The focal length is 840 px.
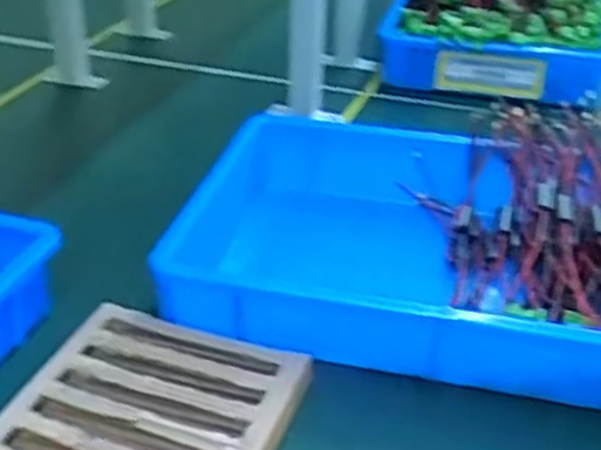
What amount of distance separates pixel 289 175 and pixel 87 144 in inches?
14.96

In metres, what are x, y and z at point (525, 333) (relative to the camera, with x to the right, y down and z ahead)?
(0.150, 0.072, 0.568)

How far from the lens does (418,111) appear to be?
107.0 centimetres

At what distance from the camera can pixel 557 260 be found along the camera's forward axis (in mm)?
688

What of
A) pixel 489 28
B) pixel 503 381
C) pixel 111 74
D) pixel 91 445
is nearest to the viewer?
pixel 91 445

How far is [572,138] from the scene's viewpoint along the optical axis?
0.789 metres

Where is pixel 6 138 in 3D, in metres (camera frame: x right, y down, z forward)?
(-0.373, -0.109, 1.053)

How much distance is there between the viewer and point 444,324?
58.4 centimetres

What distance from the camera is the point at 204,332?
0.644 metres

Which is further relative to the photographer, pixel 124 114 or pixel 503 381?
pixel 124 114

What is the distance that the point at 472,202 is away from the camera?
0.808m

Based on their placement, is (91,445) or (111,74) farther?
(111,74)

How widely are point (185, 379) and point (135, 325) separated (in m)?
0.068

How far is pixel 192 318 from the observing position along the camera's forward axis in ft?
2.106

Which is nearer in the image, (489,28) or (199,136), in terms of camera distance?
(199,136)

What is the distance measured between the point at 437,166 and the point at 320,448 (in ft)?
1.073

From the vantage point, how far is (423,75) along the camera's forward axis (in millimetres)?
1057

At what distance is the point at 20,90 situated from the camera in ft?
3.372

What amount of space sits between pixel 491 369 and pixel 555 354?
4.9 centimetres

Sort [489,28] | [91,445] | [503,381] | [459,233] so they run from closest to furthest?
[91,445], [503,381], [459,233], [489,28]

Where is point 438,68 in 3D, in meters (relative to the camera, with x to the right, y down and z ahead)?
(0.172, -0.195, 1.050)

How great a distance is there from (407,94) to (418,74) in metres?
0.031
